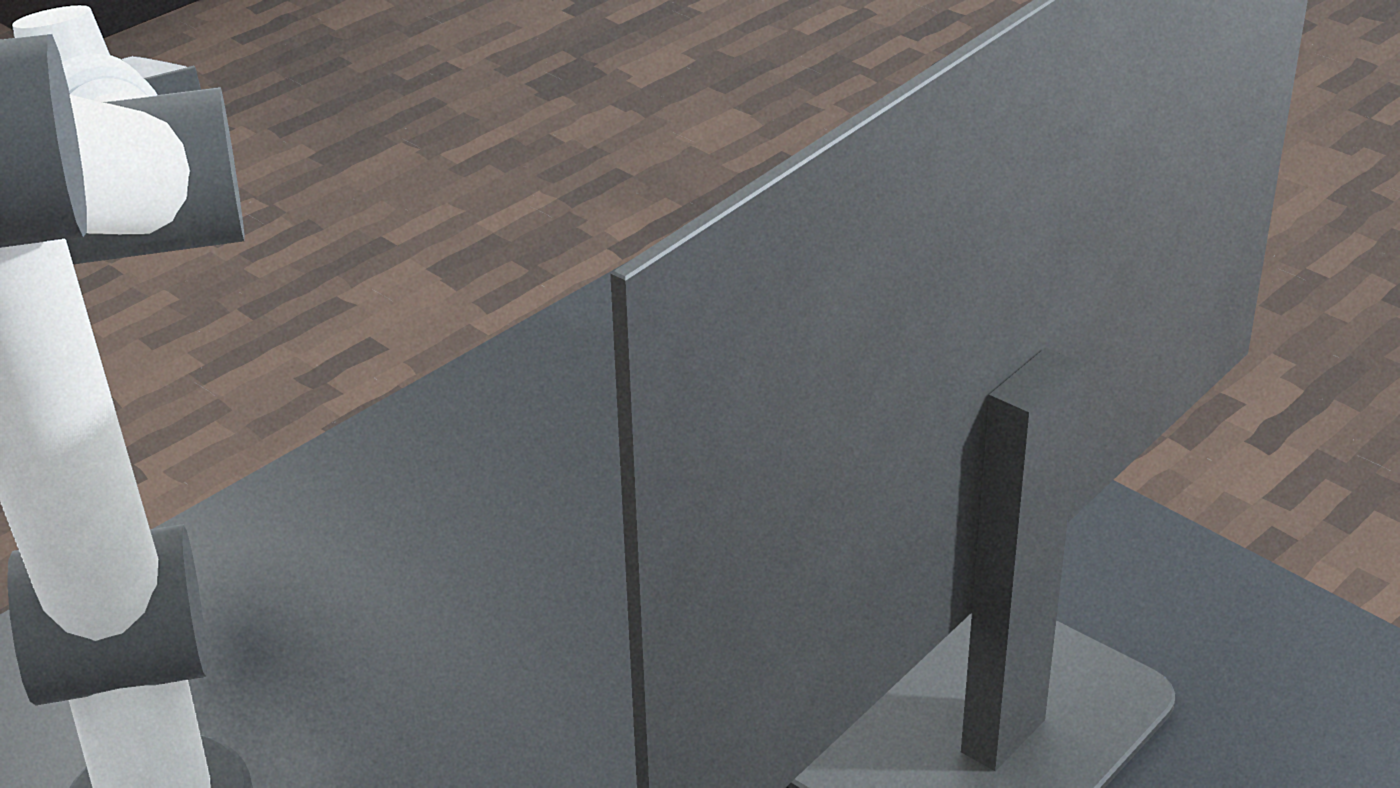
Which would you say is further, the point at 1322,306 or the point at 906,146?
the point at 1322,306

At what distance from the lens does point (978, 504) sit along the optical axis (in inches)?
45.73

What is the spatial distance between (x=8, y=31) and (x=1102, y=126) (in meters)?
2.731

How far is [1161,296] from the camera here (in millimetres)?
1254

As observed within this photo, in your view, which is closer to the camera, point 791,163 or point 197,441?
point 791,163

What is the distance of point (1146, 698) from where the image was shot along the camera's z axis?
4.296 ft

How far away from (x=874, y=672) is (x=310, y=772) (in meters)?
0.372

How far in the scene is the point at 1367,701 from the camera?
1318mm

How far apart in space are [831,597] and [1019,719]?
0.251m

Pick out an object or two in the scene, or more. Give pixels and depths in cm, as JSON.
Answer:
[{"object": "monitor", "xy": [937, 401], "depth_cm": 107.3}]

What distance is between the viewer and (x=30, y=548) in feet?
3.405

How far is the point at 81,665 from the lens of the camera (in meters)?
1.104

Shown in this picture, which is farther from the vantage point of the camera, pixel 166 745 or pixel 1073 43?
pixel 166 745

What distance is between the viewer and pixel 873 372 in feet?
3.306

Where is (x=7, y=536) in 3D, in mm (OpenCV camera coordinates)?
(-793, 163, 2414)

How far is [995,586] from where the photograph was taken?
1.184m

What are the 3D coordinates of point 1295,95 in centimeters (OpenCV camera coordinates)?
(90.2, -45.2, 319.0)

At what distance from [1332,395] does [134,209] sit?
74.20 inches
